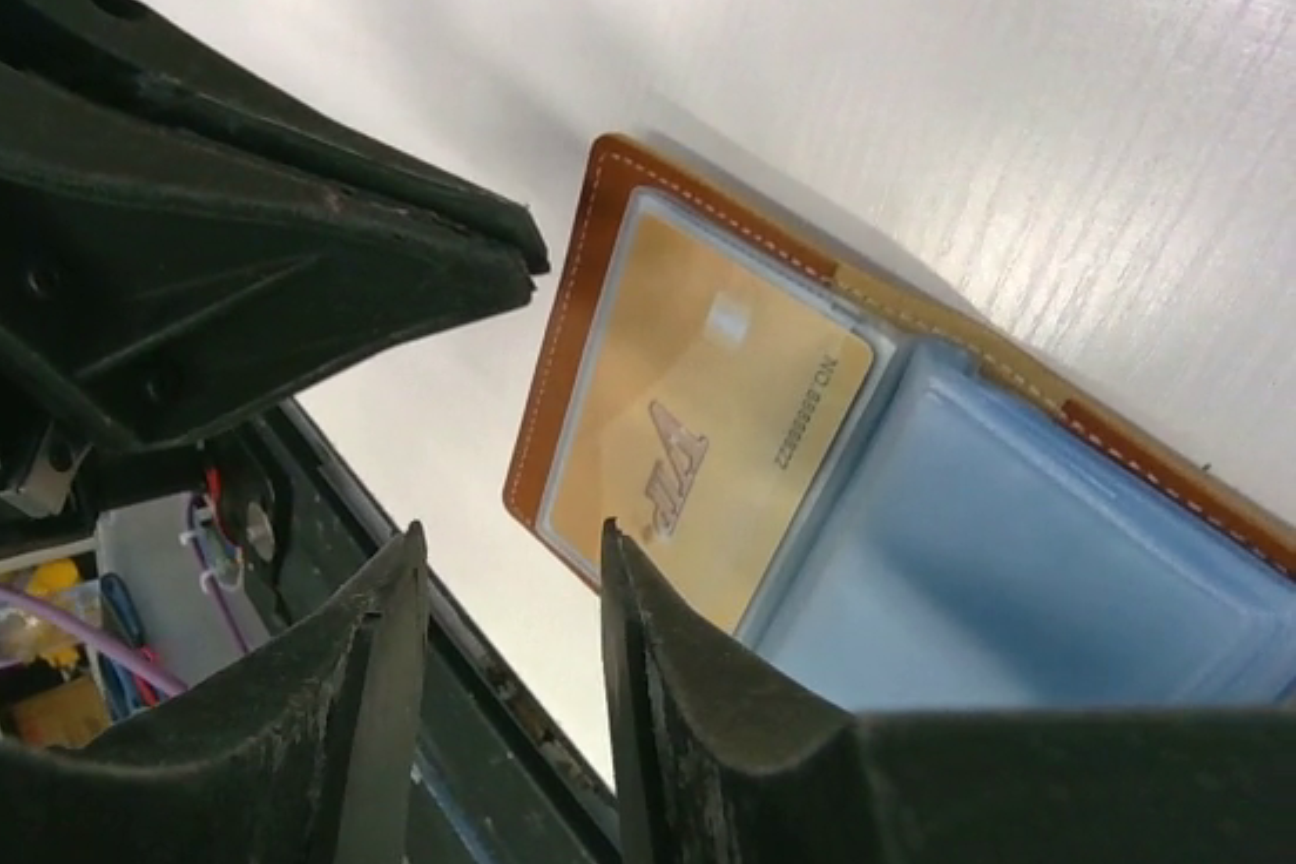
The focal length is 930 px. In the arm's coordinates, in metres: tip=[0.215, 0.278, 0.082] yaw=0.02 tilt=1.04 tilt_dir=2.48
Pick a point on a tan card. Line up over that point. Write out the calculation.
Tan card: at (719, 381)
Where the gripper would land: (740, 482)
Offset right in the image ≈ -0.006 m
Offset up in the image ≈ 0.019 m
Image right, in the arm's axes = (cos(yaw), sin(yaw)) = (cos(0.02), sin(0.02)) = (1.000, 0.020)
Image up, in the arm's axes = (-sin(yaw), cos(yaw)) = (-0.020, 1.000)
Move = offset right × image right + offset up × image up = -0.006 × (1.000, 0.020) + 0.019 × (-0.020, 1.000) = (-0.006, 0.019) m
Target = tip + move = (0.215, 0.278) + (-0.006, 0.019) = (0.209, 0.297) m
Length of the move = √((-0.006)² + 0.019²) = 0.01992 m
Lined up before the move (within 0.02 m)? 0.01992 < 0.02, so yes
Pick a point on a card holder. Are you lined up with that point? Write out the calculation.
Card holder: at (876, 491)
Where the gripper would land: (740, 482)
Offset right in the image ≈ 0.029 m
Offset up in the image ≈ 0.006 m
Image right, in the arm's axes = (cos(yaw), sin(yaw)) = (cos(0.02), sin(0.02)) = (1.000, 0.020)
Image up, in the arm's axes = (-sin(yaw), cos(yaw)) = (-0.020, 1.000)
Move = offset right × image right + offset up × image up = 0.029 × (1.000, 0.020) + 0.006 × (-0.020, 1.000) = (0.029, 0.007) m
Target = tip + move = (0.215, 0.278) + (0.029, 0.007) = (0.244, 0.285) m
Length of the move = √(0.029² + 0.007²) = 0.030 m
Lined up (within 0.02 m)? 0.030 ≥ 0.02, so no
